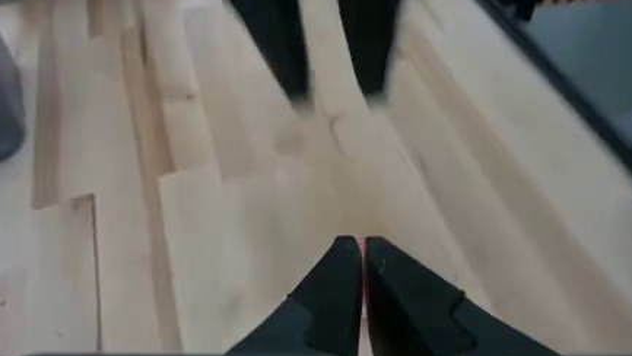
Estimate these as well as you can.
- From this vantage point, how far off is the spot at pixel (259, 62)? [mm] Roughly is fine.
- approximately 408 millimetres
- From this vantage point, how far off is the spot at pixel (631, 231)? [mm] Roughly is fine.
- approximately 302 millimetres
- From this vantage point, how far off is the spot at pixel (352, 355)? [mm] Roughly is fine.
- approximately 64 millimetres
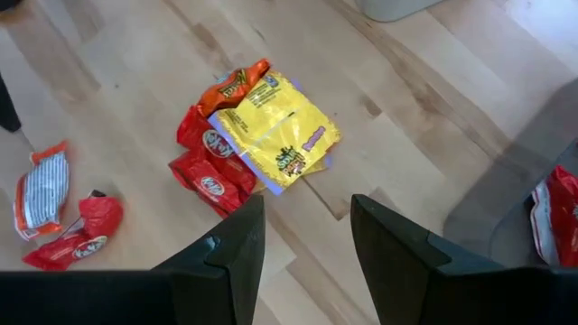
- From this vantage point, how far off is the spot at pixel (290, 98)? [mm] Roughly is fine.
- approximately 240 millimetres
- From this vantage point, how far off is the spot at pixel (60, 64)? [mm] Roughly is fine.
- approximately 285 millimetres
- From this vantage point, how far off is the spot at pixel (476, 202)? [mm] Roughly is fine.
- approximately 227 millimetres
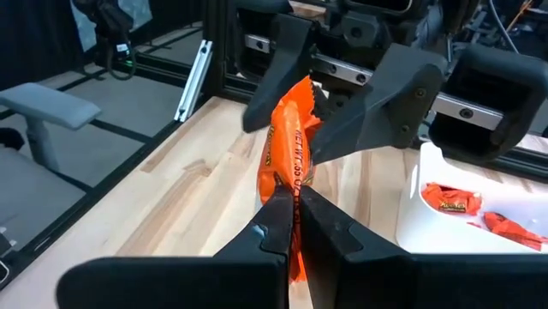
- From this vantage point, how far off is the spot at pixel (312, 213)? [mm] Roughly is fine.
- approximately 84 millimetres
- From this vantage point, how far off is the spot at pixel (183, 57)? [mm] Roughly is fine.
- approximately 2822 millimetres
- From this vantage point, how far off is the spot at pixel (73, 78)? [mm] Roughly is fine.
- approximately 2176 millimetres
